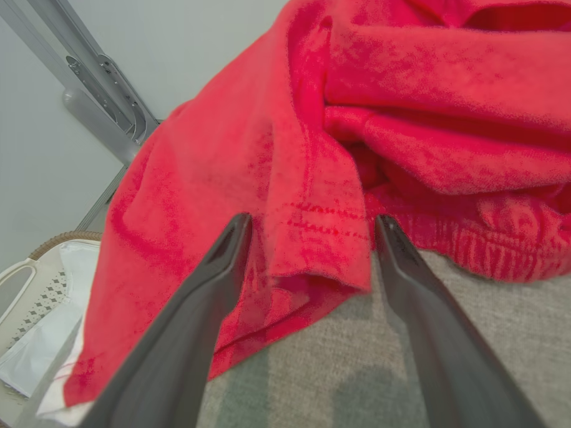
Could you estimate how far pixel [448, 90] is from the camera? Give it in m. 0.069
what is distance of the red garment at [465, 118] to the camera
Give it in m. 0.071
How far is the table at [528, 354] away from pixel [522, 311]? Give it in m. 0.012
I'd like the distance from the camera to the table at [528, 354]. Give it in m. 0.080
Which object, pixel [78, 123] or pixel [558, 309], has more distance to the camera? pixel [78, 123]
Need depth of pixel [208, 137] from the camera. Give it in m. 0.116
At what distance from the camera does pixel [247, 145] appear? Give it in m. 0.098
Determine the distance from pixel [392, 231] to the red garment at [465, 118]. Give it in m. 0.038
